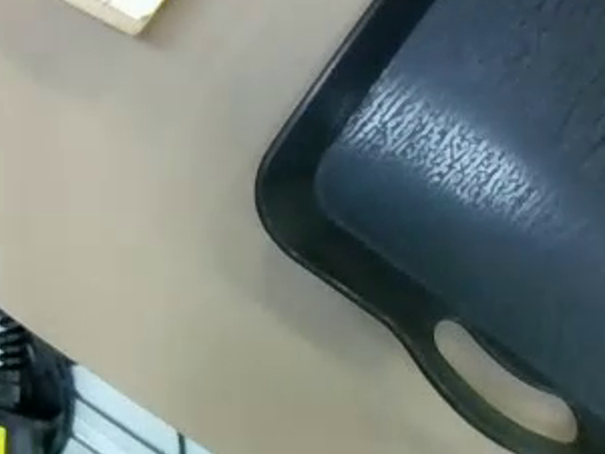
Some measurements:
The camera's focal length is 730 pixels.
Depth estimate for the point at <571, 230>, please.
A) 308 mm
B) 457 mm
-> A
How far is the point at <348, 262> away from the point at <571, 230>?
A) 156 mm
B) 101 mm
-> B
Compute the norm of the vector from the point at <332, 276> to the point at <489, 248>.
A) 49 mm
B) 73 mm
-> B
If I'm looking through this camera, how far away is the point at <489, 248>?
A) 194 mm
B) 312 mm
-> B
